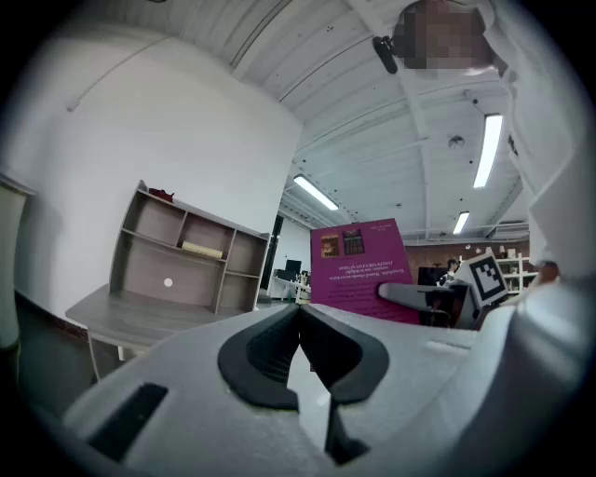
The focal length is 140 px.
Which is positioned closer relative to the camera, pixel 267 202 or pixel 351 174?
pixel 267 202

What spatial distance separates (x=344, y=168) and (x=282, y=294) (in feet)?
13.206

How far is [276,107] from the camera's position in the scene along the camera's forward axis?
125.6cm

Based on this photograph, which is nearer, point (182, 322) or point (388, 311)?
point (388, 311)

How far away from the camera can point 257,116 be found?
1103mm

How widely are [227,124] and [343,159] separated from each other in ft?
5.870

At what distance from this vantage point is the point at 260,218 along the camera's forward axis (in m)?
1.132

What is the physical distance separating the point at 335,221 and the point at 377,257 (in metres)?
4.363

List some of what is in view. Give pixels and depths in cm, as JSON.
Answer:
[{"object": "book", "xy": [359, 270], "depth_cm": 22.1}]

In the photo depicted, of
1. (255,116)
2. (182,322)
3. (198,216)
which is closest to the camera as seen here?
(182,322)

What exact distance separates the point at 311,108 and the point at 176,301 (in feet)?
7.434

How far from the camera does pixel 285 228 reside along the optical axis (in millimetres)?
4679

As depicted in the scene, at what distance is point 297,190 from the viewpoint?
10.290ft

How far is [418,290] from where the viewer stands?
0.147 meters

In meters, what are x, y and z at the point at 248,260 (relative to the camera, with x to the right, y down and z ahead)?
(-0.388, 0.190, 1.045)

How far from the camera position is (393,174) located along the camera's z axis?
81.88 inches

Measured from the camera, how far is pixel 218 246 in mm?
895

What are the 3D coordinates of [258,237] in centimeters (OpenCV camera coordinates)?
(-28.2, 0.8, 97.3)
